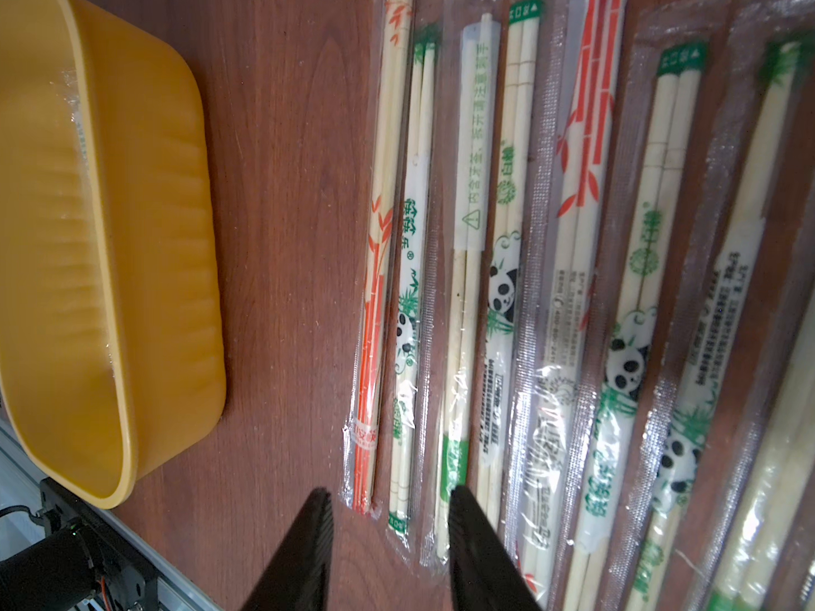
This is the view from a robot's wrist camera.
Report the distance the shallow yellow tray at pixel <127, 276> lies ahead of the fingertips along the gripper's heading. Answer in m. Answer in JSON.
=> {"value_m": 0.09}
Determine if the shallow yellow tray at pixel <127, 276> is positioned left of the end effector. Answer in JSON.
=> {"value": true}
